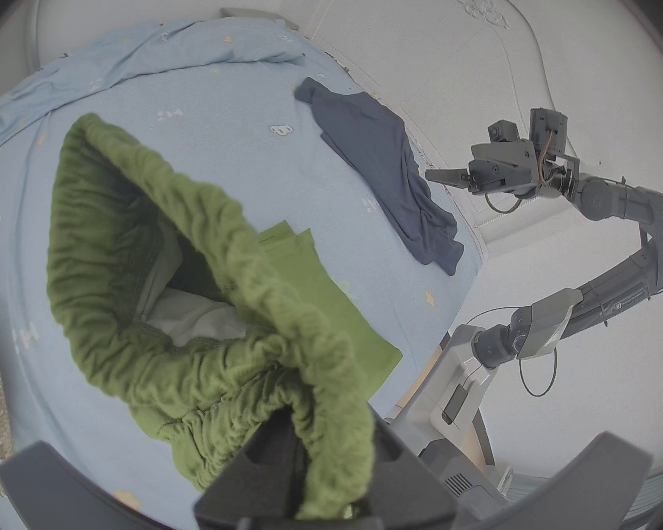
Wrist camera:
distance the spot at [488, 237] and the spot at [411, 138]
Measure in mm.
Approx. 464 millimeters.

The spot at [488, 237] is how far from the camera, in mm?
Approx. 656 millimeters.

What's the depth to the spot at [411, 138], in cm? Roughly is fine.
Approx. 68 centimeters.

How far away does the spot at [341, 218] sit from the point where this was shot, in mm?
Approx. 371 millimeters.

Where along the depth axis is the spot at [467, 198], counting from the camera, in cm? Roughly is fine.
Approx. 66 centimeters.

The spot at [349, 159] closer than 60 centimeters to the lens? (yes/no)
Yes.

